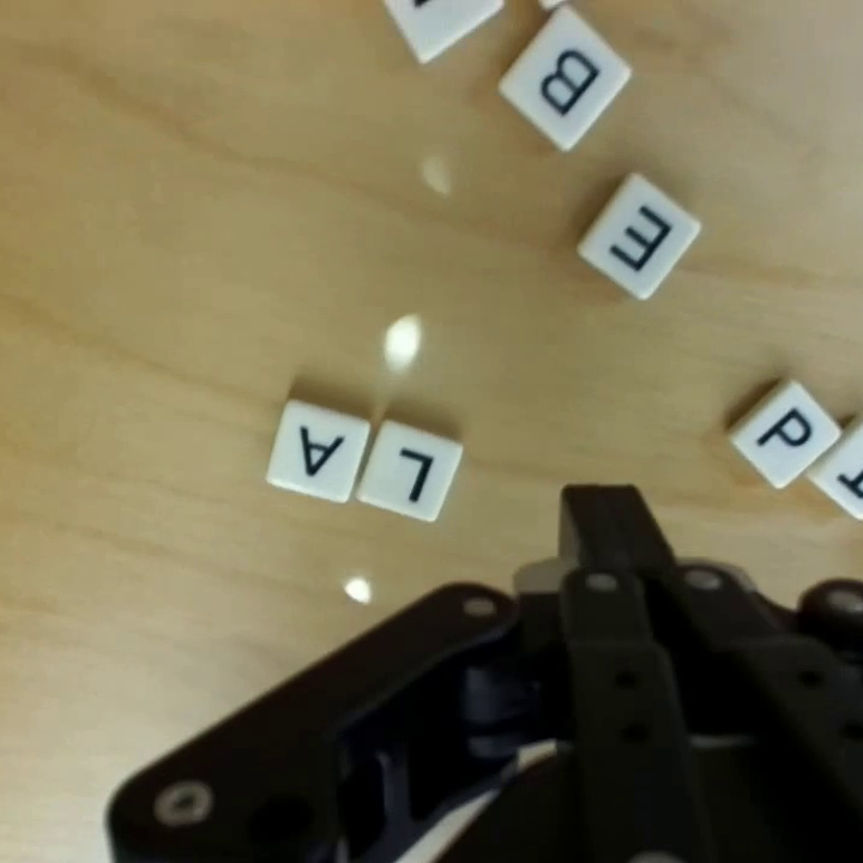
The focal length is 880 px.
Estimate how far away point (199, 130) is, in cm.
16.9
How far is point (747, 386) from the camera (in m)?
0.195
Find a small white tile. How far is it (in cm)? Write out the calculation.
Position in the image: (567, 76)
Edge pixels: (529, 46), (602, 112)
Size in pixels = √((602 − 529)² + (112 − 46)²) = 98 px
Actual size ≈ 1.8 cm
Distance = focal length × actual size / size in pixels = 880 × 1.8 / 98 = 16.2 cm
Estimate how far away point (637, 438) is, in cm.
19.7
